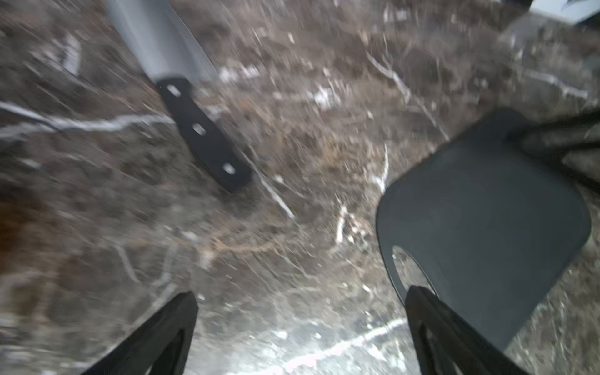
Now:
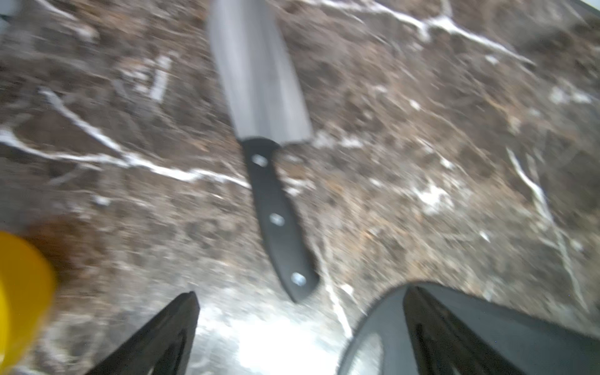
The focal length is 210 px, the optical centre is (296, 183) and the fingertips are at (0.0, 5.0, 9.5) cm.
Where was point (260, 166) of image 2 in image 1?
[176, 96]
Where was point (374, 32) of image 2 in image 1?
out of view
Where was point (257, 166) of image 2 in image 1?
[174, 96]
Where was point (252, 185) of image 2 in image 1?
[175, 119]
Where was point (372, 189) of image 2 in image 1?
[277, 101]
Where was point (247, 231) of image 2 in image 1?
[180, 156]
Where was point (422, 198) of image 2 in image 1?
[316, 99]
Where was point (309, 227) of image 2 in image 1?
[235, 140]
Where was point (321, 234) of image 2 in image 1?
[245, 144]
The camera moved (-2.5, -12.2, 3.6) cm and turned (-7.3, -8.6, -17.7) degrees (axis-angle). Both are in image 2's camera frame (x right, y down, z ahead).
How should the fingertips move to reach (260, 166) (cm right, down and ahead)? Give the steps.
Same point in image 1: (176, 96)
Lens distortion: small
Without the rotation = (176, 96) rotated by (7.3, 8.6, 17.7) degrees = (243, 41)
Disparity in y = 41 - 166 = -125 px
Pixels from centre = 41 - 183 = -142 px
Depth = (focal length * move down - pixels from centre * move ahead) / disparity = (210 * (-12.2) - (-142) * 3.6) / (-125) = (-2562 - (-511.2)) / (-125) = -2050.8 / (-125) = 16.4 cm
Right of the camera = (x - centre x) * depth / focal length = (260 - 296) * 16.4 / 210 = -2.8 cm
Down from the camera = (y - centre y) * depth / focal length = (166 - 183) * 16.4 / 210 = -1.3 cm
Offset = (right, down, depth) - fingertips = (-2.8, -1.3, 16.4) - (0.0, 5.0, 9.5) = (-2.8, -6.3, 6.9) cm
Between the fingers? no
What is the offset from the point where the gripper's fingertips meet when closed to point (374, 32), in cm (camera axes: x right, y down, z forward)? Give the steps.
Same point in image 1: out of view, so can't triangulate
Depth ≈ 20.0 cm
Right of the camera ≈ 7.4 cm
Down from the camera ≈ -13.4 cm
Offset = (right, down, depth) - fingertips = (7.4, -13.4, 20.0) - (0.0, 5.0, 9.5) = (7.4, -18.4, 10.5) cm
Between the fingers? no
